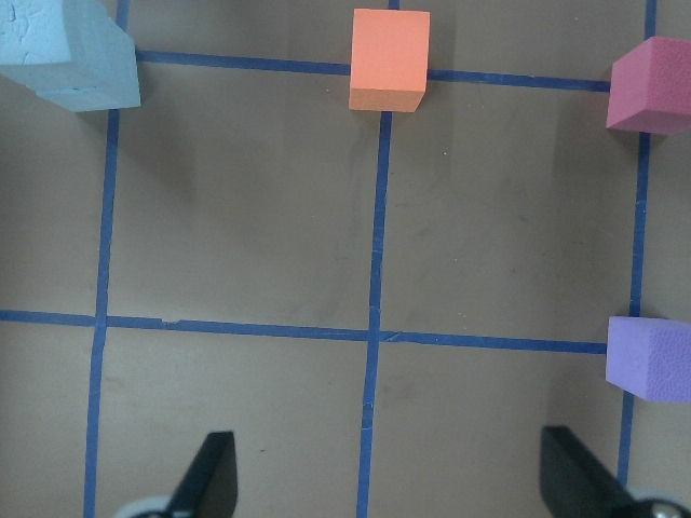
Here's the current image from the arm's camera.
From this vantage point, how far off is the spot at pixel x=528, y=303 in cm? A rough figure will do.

46

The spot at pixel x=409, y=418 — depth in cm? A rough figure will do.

46

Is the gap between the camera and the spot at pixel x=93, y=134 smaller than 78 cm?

Yes

